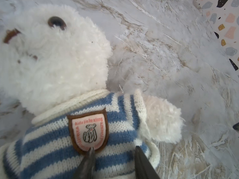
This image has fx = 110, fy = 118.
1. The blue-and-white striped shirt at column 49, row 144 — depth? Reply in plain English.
The blue-and-white striped shirt at column 49, row 144 appears at a camera distance of 8.1 centimeters.
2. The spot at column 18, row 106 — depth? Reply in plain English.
The spot at column 18, row 106 appears at a camera distance of 14.2 centimeters.
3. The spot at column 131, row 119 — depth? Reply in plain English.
The spot at column 131, row 119 appears at a camera distance of 10.2 centimeters.
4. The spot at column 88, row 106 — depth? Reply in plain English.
The spot at column 88, row 106 appears at a camera distance of 9.6 centimeters.
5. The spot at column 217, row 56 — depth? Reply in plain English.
The spot at column 217, row 56 appears at a camera distance of 40.7 centimeters.
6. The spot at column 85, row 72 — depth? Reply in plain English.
The spot at column 85, row 72 appears at a camera distance of 10.8 centimeters.
